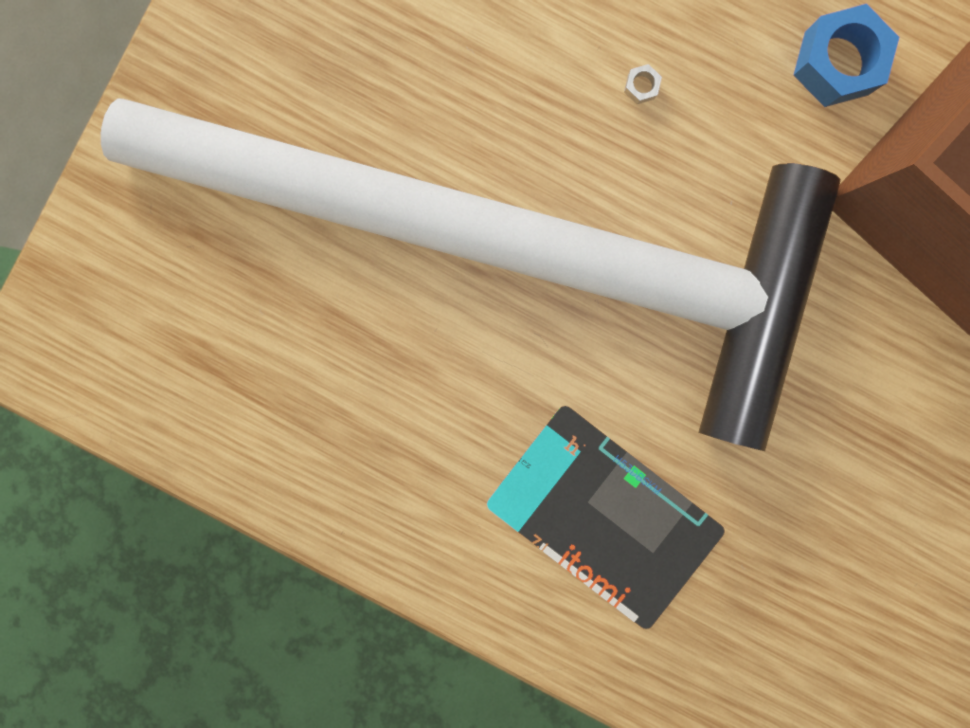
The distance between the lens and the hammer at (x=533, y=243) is 0.33m.
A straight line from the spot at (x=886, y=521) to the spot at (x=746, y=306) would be 0.11m long.
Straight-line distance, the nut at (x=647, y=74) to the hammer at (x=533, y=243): 0.09m.
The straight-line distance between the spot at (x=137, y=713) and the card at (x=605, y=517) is 0.96m.
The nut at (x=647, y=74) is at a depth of 0.35m.
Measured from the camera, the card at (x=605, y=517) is 0.36m away.
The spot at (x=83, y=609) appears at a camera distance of 1.09m.
